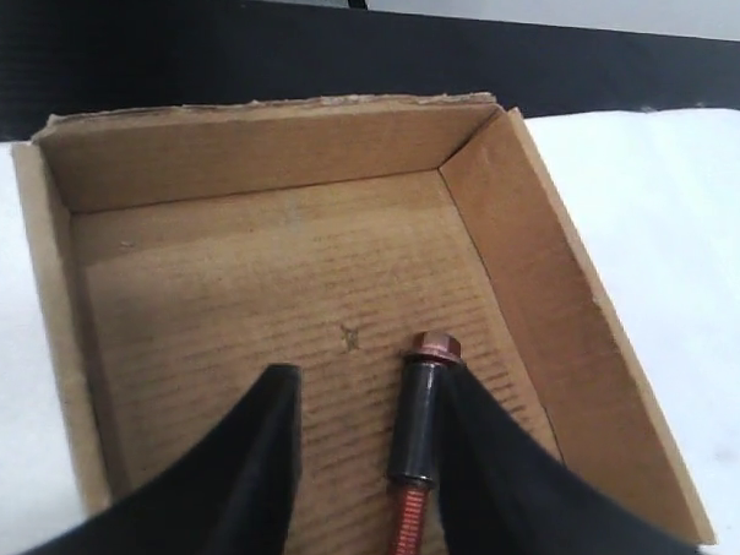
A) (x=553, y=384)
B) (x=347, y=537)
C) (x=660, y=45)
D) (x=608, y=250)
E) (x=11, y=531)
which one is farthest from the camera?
(x=660, y=45)

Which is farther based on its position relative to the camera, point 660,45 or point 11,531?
point 660,45

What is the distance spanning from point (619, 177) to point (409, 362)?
0.15 metres

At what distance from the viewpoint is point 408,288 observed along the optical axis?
0.21 m

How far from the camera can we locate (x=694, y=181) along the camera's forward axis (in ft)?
0.99

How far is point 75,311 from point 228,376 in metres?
0.05

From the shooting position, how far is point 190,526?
0.216 feet

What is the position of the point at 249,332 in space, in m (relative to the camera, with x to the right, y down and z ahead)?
(-0.036, 0.016, 0.181)

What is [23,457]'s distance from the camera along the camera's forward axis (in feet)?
0.49

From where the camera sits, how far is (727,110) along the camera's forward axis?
33.9cm

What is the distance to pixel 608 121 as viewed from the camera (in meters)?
0.29

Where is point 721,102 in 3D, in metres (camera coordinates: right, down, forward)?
(0.196, -0.098, 0.340)

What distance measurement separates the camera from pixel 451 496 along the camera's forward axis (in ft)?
0.35

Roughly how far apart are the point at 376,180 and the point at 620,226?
0.12 metres

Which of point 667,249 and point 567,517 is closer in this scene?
point 567,517

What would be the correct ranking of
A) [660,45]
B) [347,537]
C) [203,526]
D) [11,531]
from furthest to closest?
1. [660,45]
2. [347,537]
3. [11,531]
4. [203,526]

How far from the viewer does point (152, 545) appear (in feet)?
0.20

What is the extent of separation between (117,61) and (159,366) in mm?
104

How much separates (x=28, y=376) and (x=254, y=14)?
0.15 meters

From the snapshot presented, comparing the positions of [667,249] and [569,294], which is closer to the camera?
[569,294]

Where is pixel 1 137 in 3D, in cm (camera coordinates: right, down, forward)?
(-10.7, -4.1, 17.4)

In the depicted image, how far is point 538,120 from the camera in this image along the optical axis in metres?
0.27

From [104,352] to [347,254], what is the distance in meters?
0.08
